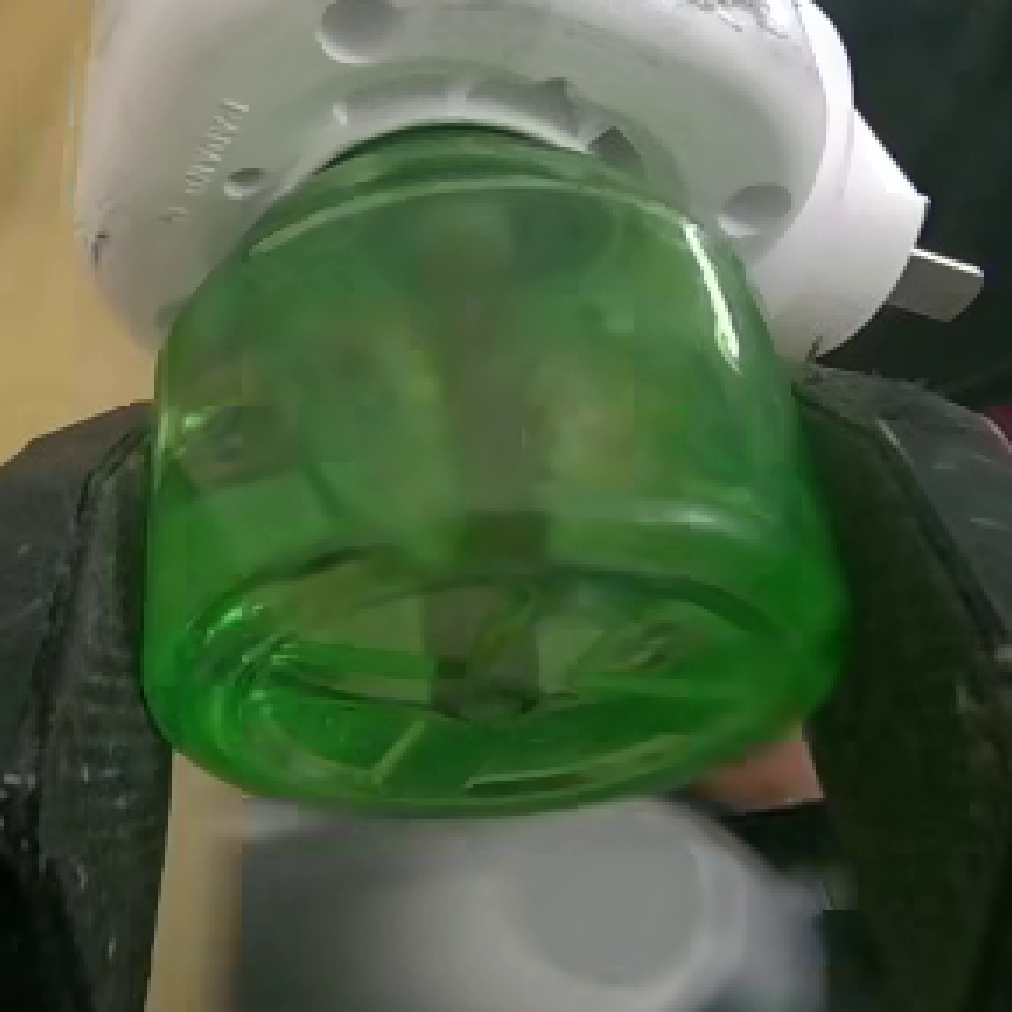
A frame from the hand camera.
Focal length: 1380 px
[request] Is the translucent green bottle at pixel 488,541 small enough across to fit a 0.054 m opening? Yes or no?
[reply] Yes
